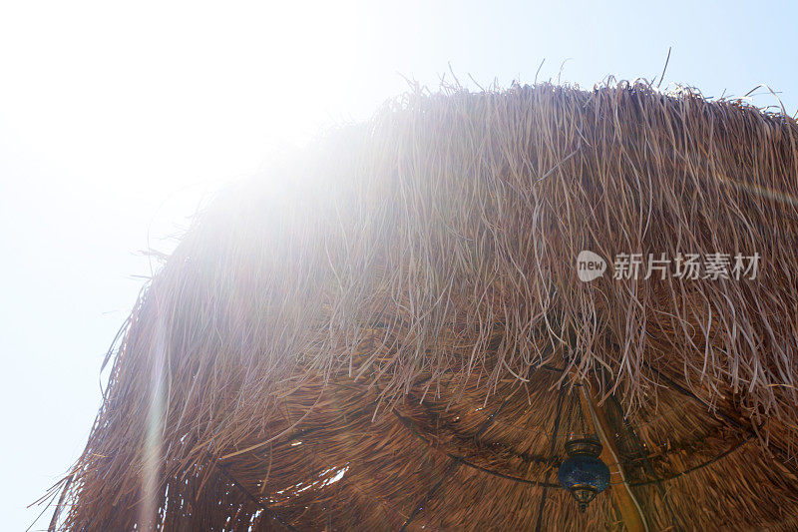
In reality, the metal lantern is 16 cm wide.
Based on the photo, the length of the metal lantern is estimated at 23 cm.
